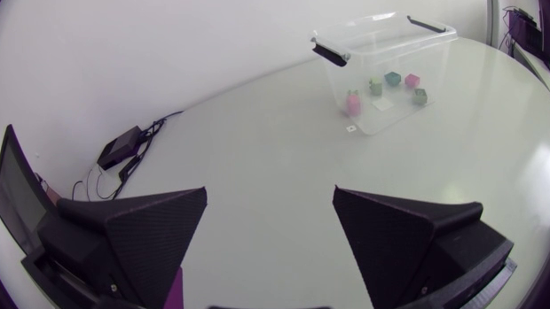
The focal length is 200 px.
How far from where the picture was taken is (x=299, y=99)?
504 millimetres

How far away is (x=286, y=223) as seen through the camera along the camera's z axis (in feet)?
0.99

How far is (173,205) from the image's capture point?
2.81 inches

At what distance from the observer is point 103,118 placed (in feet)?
2.04

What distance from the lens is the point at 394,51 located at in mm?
216

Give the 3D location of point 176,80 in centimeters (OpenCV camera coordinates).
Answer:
(-34.2, -25.6, 60.7)

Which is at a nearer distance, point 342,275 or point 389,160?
point 342,275

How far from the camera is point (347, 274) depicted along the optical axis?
22.0cm

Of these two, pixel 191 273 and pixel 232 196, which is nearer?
pixel 191 273

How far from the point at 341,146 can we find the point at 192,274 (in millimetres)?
355

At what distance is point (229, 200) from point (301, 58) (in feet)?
1.75

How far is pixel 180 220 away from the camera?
76 mm

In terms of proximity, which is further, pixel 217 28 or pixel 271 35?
pixel 271 35

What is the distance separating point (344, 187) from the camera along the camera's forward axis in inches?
12.14

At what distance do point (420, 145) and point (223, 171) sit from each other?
0.40 m

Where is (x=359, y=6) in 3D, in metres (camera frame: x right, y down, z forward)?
(0.303, -0.509, 0.515)

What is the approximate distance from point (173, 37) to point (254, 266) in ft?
2.15

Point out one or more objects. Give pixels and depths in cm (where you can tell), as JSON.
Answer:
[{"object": "container", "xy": [437, 72]}, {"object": "pink brick", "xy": [352, 104], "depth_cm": 36.0}, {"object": "adapter", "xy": [120, 147], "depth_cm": 57.7}]
